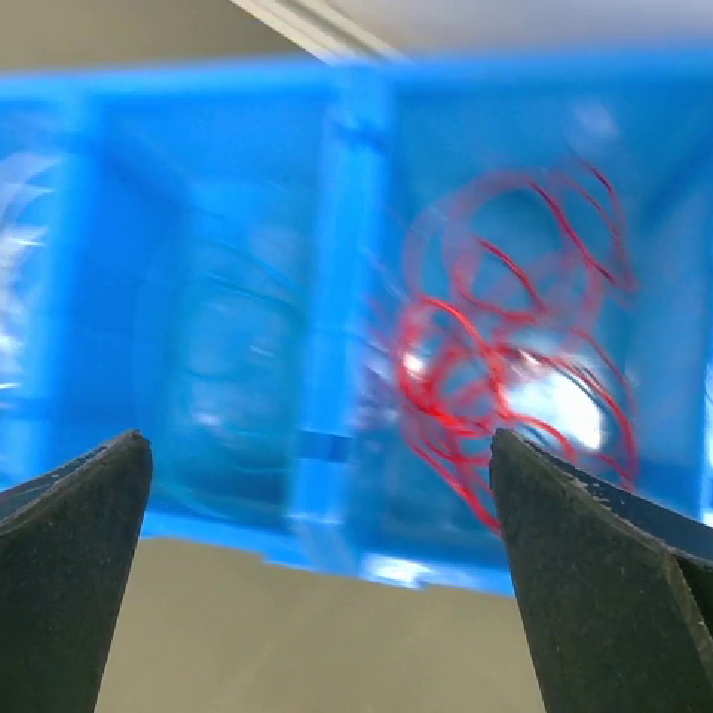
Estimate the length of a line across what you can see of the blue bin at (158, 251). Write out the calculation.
Real size ≈ 24.5 cm
Edges: (307, 66), (307, 568)
Apparent size = 568 - 66 = 502 px
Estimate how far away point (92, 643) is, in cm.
11.2
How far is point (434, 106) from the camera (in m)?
0.258
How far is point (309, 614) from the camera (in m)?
0.348
